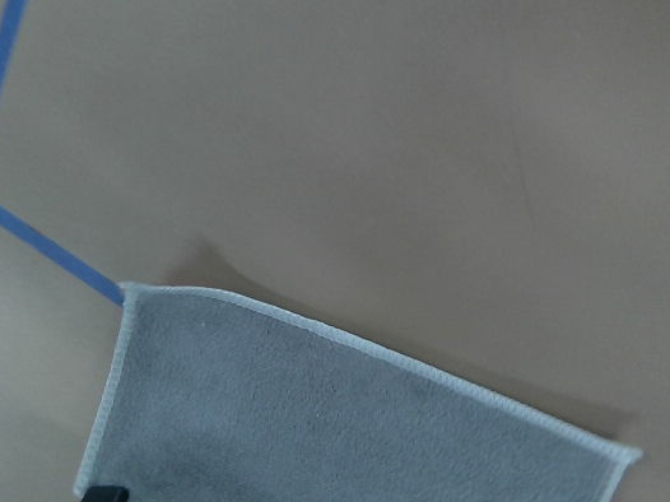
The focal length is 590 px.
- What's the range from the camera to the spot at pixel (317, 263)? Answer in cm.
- 27 centimeters
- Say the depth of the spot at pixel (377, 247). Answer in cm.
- 26 centimeters
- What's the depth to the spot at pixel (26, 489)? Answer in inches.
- 14 inches
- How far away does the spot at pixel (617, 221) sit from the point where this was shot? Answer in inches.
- 9 inches
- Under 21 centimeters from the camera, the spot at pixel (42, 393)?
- No
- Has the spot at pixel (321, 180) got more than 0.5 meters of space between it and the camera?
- No
